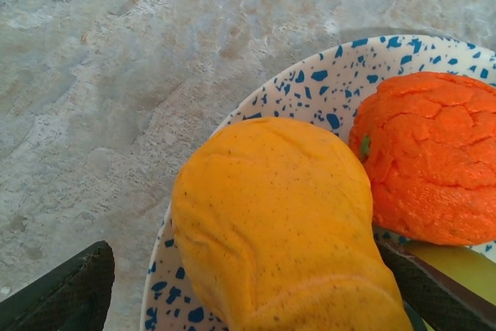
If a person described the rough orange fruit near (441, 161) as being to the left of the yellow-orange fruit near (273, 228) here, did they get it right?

No.

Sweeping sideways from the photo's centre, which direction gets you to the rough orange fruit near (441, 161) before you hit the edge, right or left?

Right.

